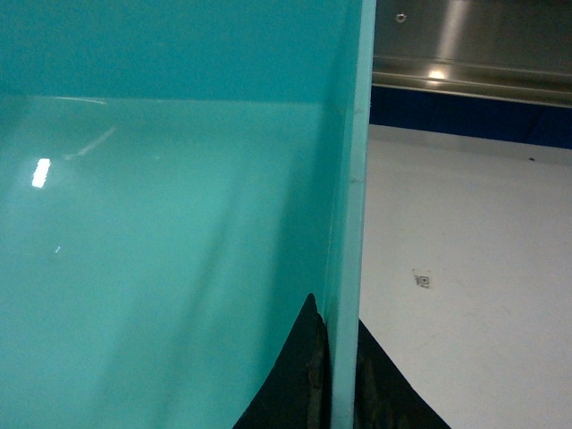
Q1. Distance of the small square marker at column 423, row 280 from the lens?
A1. 321 millimetres

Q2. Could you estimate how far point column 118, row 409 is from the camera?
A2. 162 millimetres

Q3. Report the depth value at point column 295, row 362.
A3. 72 millimetres

